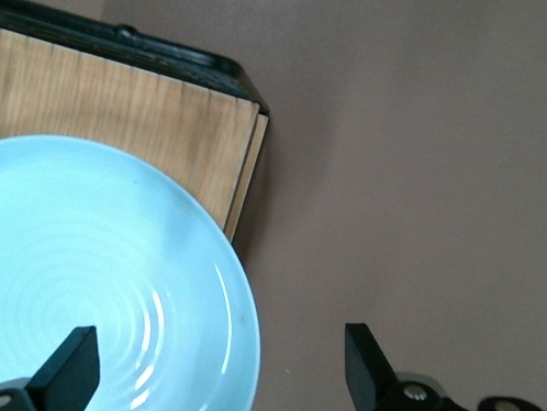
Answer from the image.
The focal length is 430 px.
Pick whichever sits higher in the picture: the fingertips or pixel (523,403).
the fingertips

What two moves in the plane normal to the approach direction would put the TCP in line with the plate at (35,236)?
0.089 meters to the left and 0.028 meters up

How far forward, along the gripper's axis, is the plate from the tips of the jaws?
0.038 meters

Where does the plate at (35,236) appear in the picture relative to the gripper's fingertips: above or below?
above

